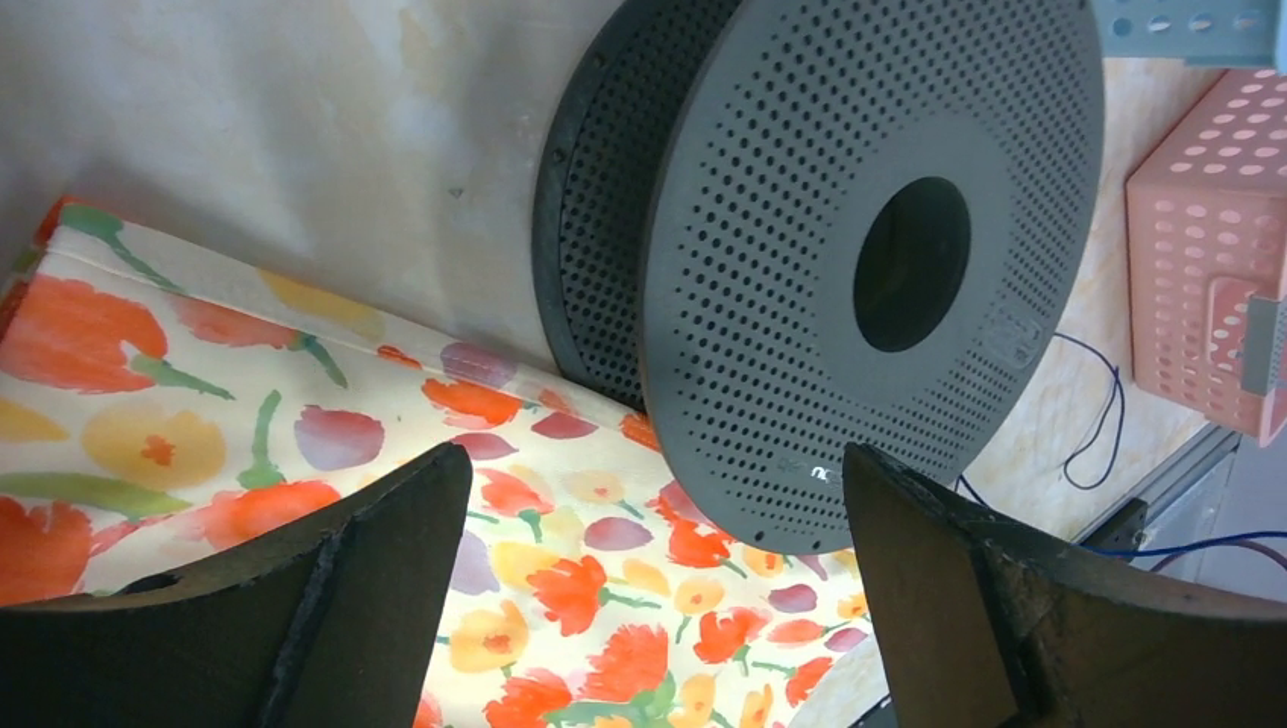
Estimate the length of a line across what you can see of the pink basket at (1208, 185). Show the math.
Actual span ≈ 21.0 cm
Edges: (1207, 94), (1207, 416)
Span in pixels = 416 - 94 = 322 px
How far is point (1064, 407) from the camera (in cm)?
44.4
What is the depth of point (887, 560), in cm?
11.6
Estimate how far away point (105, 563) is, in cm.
14.5
